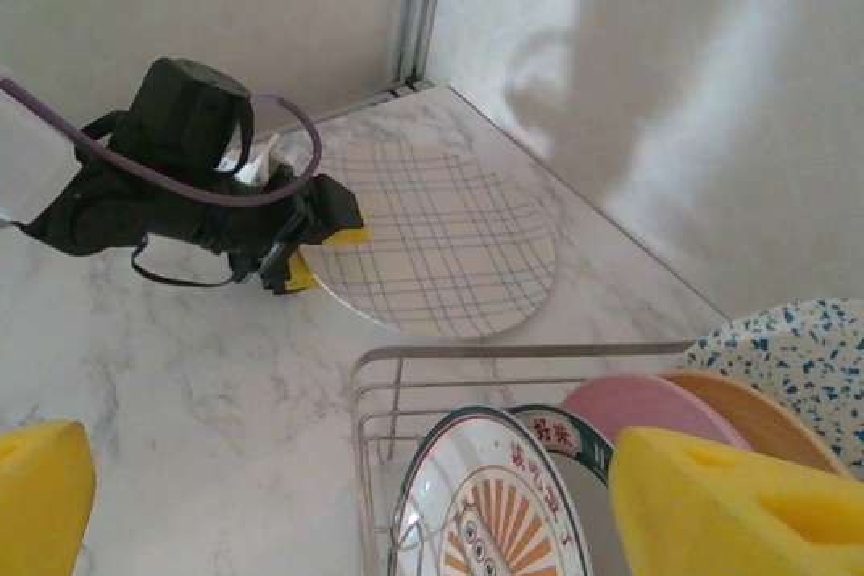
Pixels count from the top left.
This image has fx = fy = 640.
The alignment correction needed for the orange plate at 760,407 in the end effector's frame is 196 millimetres right and 140 millimetres down.
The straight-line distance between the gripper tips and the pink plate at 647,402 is 282 millimetres.
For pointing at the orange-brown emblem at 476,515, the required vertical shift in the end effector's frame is down.
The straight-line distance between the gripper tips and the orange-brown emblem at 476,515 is 293 millimetres.
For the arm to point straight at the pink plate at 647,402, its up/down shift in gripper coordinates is 151 millimetres down.
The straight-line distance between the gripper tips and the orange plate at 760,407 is 294 millimetres.
